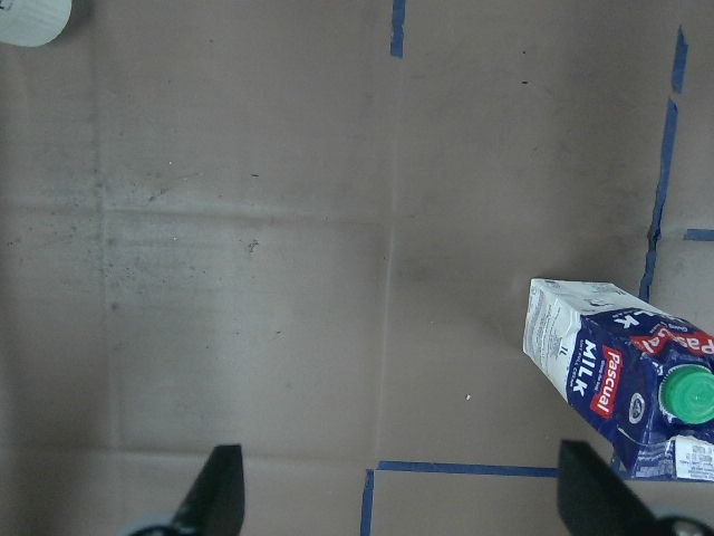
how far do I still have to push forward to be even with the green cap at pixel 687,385 Close to 12 cm.
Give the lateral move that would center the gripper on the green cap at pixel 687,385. Just about 17 cm to the right.
